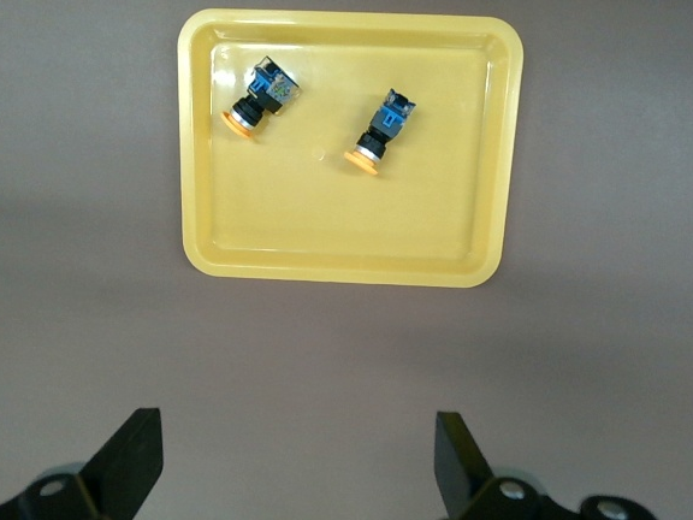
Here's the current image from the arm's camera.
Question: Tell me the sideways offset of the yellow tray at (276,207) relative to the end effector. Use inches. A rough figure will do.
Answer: Left 2 in.

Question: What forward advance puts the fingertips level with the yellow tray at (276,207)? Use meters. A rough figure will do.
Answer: Approximately 0.36 m.

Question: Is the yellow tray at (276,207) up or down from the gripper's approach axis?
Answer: Up.

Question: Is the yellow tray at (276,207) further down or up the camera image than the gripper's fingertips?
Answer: Up.

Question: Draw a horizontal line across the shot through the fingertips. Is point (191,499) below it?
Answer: Yes.

